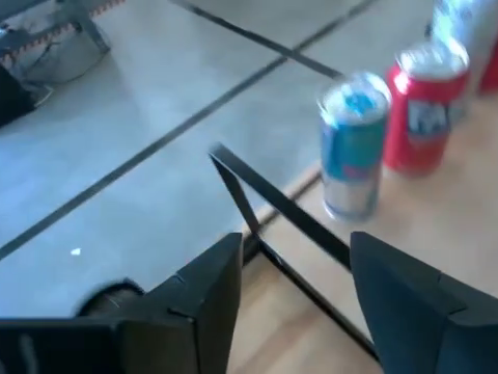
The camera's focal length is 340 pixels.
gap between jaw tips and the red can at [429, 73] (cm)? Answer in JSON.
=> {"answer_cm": 22}
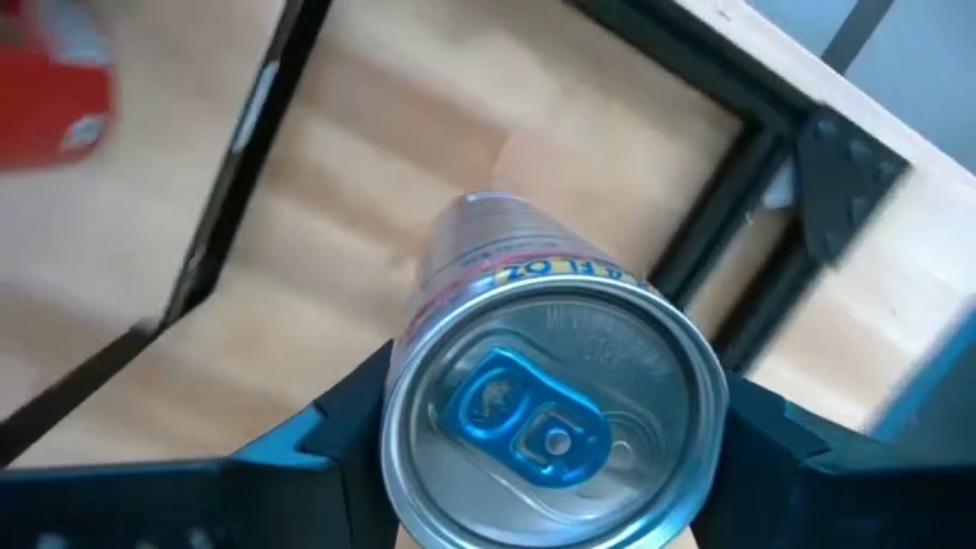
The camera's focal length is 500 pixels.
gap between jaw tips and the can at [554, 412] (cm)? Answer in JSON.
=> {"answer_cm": 4}
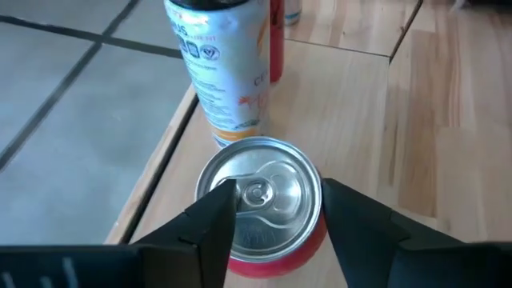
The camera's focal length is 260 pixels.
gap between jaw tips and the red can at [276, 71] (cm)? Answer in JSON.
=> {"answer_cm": 20}
